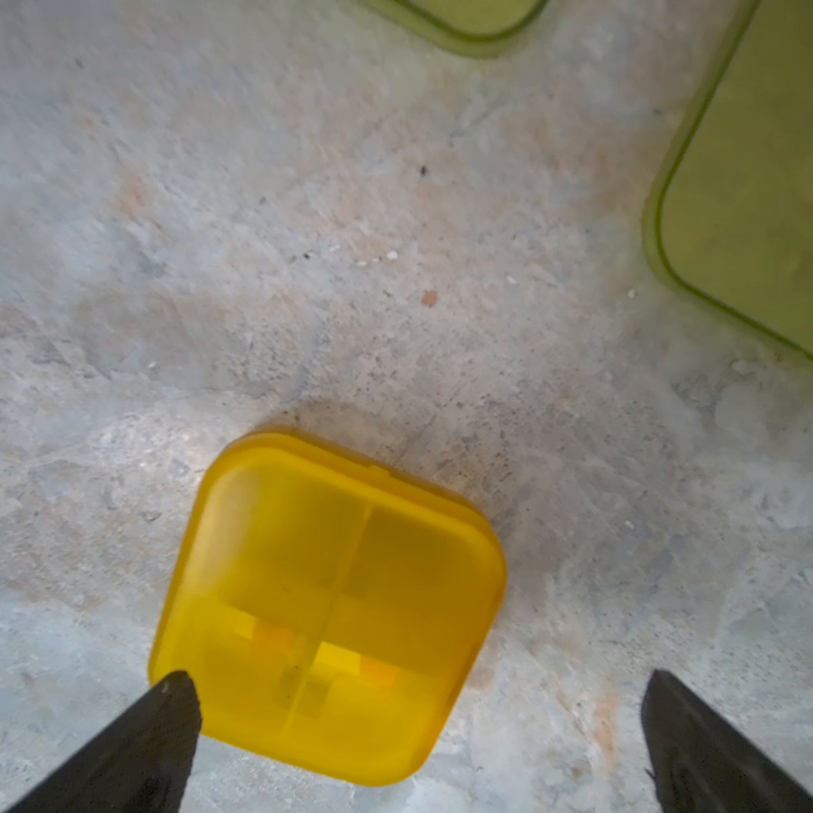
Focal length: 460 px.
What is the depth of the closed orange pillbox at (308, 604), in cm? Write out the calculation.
Physical size: about 7.2 cm
Edge pixels: (178, 557), (472, 665)
Apparent size = sqrt((472 - 178)^2 + (665 - 557)^2) = 313 px
Depth = focal length * physical size / apparent size = 460 * 7.2 / 313 = 10.6 cm
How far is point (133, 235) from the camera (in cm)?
10.3
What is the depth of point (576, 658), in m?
0.129
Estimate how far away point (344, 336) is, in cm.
10.9
